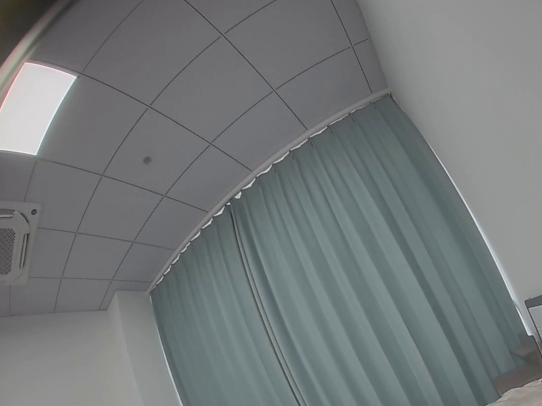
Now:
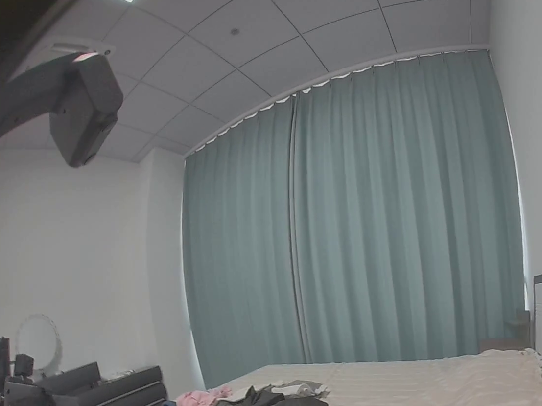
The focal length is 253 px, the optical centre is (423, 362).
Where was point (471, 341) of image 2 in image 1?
[486, 384]
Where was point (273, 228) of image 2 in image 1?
[253, 339]
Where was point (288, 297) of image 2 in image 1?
[290, 403]
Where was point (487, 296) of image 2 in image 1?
[484, 334]
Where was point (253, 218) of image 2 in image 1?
[231, 335]
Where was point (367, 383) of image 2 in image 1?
out of view
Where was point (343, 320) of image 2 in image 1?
out of view
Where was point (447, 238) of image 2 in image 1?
[423, 293]
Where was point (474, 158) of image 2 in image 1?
[419, 204]
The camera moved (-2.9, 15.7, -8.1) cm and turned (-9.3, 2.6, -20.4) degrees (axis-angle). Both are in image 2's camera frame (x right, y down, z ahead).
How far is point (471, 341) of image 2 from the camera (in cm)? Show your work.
In image 1: (486, 384)
Lens distortion: small
Without the rotation = (486, 384) rotated by (9.3, -2.6, 20.4) degrees = (470, 362)
Shift in y = 362 - 341 = 21 px
Pixels from centre = 362 - 362 = 0 px
Depth = (focal length * move down - pixels from centre * move ahead) / shift = (253 * 15.7 - 0 * (-8.1)) / 21 = (3972.1 - 0) / 21 = 3972.1 / 21 = 189.1 cm
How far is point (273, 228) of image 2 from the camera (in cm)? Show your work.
In image 1: (253, 339)
Lens distortion: too large to triangulate
Depth ~ 178.9 cm
